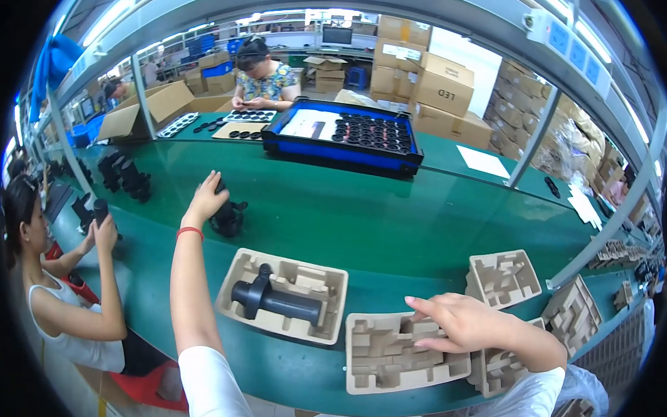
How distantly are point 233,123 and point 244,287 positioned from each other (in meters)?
0.90

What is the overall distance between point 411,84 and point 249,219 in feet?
4.99

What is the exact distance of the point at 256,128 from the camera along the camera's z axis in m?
0.94

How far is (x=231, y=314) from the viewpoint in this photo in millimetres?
324

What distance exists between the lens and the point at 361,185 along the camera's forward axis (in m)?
0.77

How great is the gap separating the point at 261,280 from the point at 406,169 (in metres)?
0.63

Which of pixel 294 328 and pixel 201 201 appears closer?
pixel 294 328

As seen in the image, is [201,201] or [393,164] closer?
[201,201]

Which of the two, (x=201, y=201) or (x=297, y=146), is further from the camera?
(x=297, y=146)

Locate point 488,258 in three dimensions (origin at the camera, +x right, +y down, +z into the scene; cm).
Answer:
(37.1, 12.1, 42.8)

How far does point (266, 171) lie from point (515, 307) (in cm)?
83.8

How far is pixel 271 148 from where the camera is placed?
78.3 cm

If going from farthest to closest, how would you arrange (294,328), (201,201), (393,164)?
(393,164), (201,201), (294,328)

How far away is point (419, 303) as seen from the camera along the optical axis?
0.774 ft

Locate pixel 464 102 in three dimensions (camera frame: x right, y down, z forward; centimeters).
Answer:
(83.7, -67.6, 111.5)

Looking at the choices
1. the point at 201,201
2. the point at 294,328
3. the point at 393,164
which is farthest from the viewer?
the point at 393,164

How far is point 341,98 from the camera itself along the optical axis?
157.5 cm

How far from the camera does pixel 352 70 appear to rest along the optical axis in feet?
11.61

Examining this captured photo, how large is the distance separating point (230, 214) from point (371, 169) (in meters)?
0.50

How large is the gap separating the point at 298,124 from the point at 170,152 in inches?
30.62

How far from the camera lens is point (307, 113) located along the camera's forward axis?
1.06m

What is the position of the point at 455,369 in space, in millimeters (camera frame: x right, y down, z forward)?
(211, 283, 264)

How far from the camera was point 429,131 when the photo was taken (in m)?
1.27
